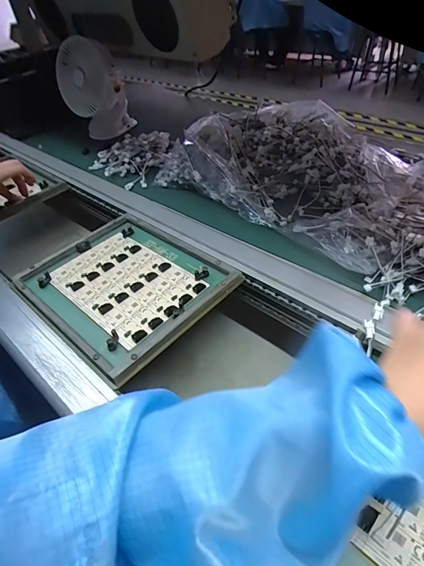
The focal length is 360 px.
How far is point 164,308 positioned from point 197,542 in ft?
0.87

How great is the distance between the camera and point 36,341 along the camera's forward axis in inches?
15.88

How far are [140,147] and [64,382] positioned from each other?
505mm

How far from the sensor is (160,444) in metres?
0.22

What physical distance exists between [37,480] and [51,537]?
31mm

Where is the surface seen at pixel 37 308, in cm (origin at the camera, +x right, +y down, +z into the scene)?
(-22.1, 3.2, 45.2)

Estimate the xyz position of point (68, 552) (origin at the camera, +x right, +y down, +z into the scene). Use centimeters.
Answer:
(-7.3, 13.6, 18.0)

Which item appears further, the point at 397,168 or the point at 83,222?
the point at 83,222

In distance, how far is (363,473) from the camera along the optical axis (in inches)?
6.89

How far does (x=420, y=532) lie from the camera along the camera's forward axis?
25.0 centimetres

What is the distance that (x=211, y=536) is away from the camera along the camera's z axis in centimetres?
19.7

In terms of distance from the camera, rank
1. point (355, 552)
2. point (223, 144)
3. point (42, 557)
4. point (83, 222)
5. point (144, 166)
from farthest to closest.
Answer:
1. point (83, 222)
2. point (144, 166)
3. point (223, 144)
4. point (355, 552)
5. point (42, 557)

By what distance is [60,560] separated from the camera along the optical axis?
178 mm

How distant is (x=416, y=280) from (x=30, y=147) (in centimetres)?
85.8

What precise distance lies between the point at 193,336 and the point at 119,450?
28.9 centimetres

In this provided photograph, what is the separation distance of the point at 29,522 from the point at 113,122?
79.7 centimetres

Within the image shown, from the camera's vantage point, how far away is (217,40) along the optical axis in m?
0.67

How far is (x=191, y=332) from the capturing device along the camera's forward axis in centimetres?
49.8

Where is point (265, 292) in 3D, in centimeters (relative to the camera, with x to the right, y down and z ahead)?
(6.7, 1.2, 44.4)

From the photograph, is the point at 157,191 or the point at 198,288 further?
the point at 157,191

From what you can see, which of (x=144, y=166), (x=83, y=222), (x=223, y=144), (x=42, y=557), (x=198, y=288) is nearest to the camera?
(x=42, y=557)

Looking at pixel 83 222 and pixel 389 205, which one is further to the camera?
pixel 83 222

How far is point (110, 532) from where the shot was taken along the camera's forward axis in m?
0.19
